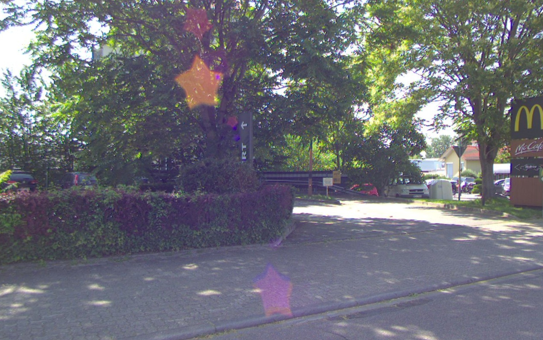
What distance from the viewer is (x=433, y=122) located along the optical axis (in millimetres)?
19071

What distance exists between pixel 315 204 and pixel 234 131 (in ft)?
30.7

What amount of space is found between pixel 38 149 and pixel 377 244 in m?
23.9

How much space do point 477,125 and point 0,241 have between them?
1928cm

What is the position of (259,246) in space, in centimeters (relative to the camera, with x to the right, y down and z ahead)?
(-26, 148, 848)

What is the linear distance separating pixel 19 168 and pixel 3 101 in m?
6.03

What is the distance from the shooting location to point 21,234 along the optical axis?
6274 mm

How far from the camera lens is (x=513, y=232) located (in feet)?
37.3

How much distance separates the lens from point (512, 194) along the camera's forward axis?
17.9 meters

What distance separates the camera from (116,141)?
12.3 meters

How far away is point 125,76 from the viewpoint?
10971 millimetres

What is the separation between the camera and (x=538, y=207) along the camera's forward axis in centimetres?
1635

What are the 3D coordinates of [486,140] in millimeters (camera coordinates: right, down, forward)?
(10029, -1311, 20262)

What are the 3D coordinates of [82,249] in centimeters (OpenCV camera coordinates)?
(-311, 125, 680)

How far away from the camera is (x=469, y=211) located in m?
16.4

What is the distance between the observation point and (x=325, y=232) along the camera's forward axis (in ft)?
32.9

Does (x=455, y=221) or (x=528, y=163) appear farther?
(x=528, y=163)

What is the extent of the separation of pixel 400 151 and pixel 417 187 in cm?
309

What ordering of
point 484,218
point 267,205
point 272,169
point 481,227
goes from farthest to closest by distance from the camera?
1. point 272,169
2. point 484,218
3. point 481,227
4. point 267,205

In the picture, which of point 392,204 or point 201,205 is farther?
point 392,204

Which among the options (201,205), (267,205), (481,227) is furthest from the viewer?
(481,227)

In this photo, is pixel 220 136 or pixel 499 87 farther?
pixel 499 87

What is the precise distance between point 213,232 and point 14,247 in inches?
133
